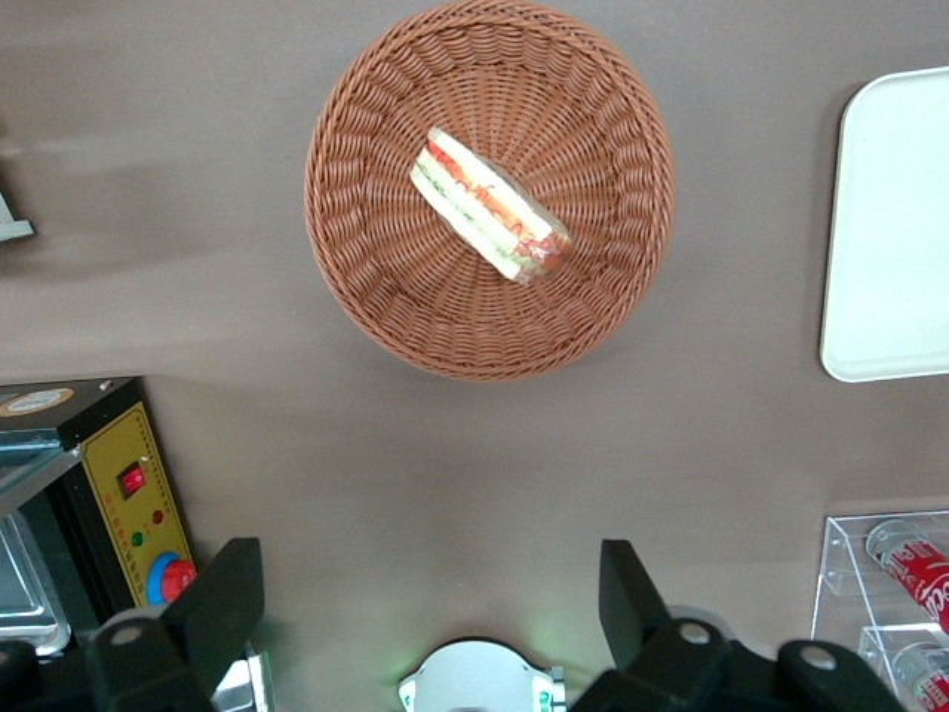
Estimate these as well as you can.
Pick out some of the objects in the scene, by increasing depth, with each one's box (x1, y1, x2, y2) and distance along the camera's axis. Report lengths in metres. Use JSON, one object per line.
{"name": "wrapped sandwich", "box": [411, 128, 572, 285], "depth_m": 0.412}
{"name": "brown wicker basket", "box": [305, 0, 673, 381], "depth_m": 0.463}
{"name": "white rectangular tray", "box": [821, 68, 949, 383], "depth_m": 0.528}
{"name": "red Coca-Cola bottle", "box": [866, 519, 949, 633], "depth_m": 0.586}
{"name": "clear acrylic box", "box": [811, 510, 949, 711], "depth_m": 0.649}

